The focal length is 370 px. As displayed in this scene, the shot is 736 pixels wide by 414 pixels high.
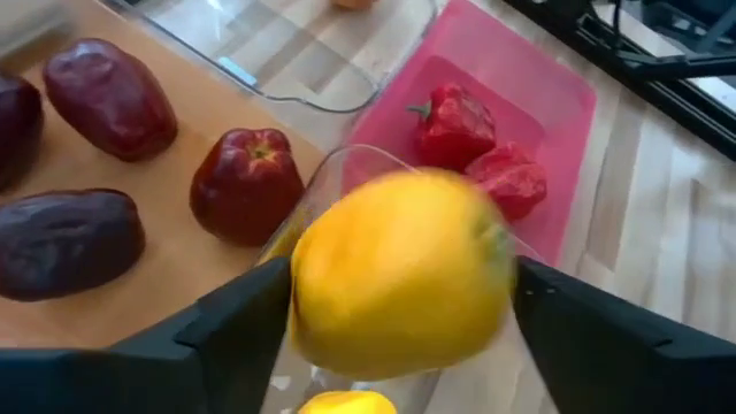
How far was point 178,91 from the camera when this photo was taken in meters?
0.28

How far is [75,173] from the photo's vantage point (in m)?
0.26

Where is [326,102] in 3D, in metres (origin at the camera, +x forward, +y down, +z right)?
(0.360, -0.104, -0.043)

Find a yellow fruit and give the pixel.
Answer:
[397,270]

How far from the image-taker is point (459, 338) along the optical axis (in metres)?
0.09

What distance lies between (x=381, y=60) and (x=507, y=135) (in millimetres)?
164

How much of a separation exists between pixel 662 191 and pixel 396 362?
0.52m

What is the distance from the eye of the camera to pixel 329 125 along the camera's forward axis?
13.79 inches

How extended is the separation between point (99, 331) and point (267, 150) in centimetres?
15.7

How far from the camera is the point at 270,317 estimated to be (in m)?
0.09

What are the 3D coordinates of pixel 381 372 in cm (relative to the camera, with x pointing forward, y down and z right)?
(9.8, 4.3, 0.3)

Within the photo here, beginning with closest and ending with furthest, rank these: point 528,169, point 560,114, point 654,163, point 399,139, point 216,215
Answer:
point 216,215
point 528,169
point 399,139
point 560,114
point 654,163

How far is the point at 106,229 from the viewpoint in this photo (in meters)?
0.22

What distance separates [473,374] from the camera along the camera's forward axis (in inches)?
11.75

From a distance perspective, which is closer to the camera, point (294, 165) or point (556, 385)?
point (556, 385)

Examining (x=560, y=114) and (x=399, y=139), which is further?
(x=560, y=114)

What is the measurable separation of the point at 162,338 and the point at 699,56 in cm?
66.0

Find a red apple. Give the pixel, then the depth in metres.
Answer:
[244,185], 0.222 metres

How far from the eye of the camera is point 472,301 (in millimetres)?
89
